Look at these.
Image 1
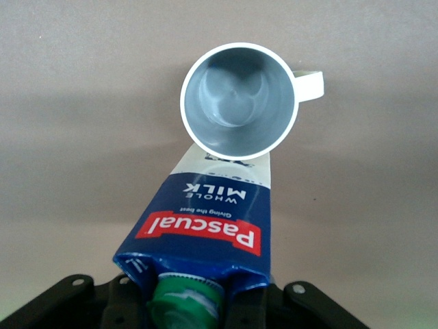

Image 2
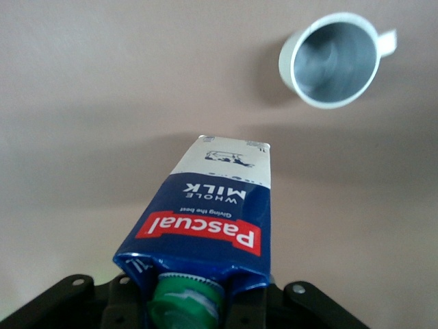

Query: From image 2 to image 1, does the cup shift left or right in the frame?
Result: Left
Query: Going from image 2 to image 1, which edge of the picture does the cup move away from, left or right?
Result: Right
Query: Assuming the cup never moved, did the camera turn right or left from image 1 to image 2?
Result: Left
